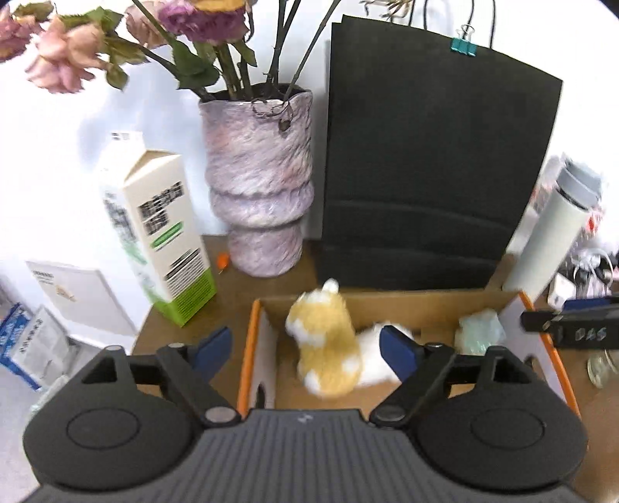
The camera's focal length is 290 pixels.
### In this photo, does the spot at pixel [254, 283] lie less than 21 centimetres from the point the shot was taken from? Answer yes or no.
No

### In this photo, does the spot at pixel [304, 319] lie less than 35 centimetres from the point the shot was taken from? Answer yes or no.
Yes

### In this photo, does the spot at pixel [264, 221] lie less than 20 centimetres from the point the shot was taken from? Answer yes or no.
No

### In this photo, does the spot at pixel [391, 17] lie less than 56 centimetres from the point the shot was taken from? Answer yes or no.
Yes

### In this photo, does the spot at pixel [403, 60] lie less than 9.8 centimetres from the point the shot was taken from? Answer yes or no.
No

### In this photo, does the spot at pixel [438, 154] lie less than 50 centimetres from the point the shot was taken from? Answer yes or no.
Yes

